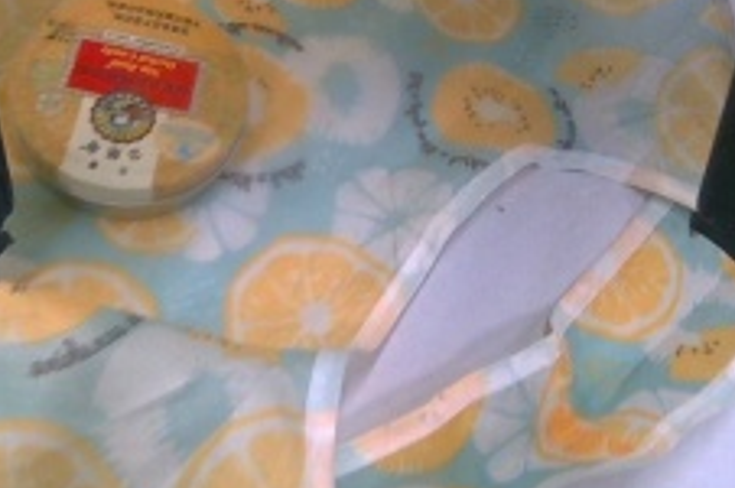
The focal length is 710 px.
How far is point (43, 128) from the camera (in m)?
0.20
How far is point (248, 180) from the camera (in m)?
0.23
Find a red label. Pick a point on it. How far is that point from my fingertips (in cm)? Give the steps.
Where the fingertips would meet: pixel (336, 109), depth: about 10.8 cm
Red label: pixel (115, 66), depth: about 21.0 cm
Forward = object depth - fingertip depth = 21.0 - 10.8 = 10.2 cm
Right of the fingertips: about -6.1 cm
Down from the fingertips: about -1.7 cm
Total distance = sqrt(forward^2 + right^2 + down^2) = sqrt(10.2^2 + (-6.1)^2 + (-1.7)^2) = 12.0 cm
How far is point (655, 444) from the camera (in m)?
0.20
